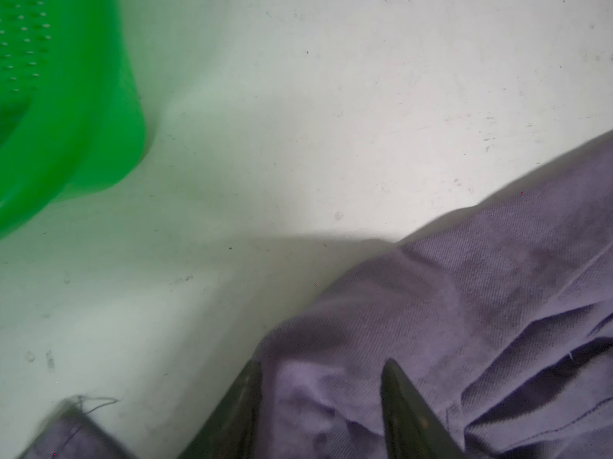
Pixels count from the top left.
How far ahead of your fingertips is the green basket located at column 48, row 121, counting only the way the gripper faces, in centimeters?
1.2
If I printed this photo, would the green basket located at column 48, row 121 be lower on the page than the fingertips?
no
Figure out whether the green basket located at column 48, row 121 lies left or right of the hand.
left
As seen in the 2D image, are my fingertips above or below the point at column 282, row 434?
above
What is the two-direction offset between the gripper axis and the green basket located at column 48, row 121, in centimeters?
7.4 to the left, 8.0 up
